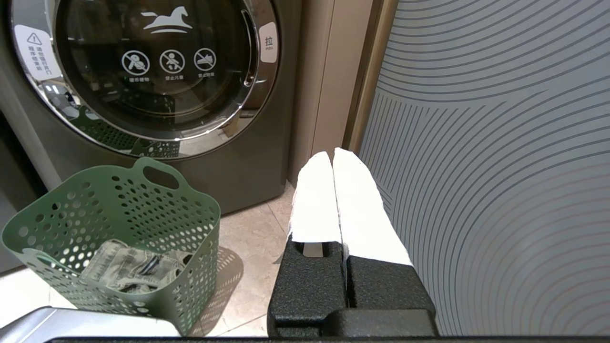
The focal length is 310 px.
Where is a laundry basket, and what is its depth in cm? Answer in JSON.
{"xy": [118, 210], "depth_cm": 85.5}
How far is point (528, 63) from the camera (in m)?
0.36
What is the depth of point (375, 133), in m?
0.59
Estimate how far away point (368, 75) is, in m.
0.49
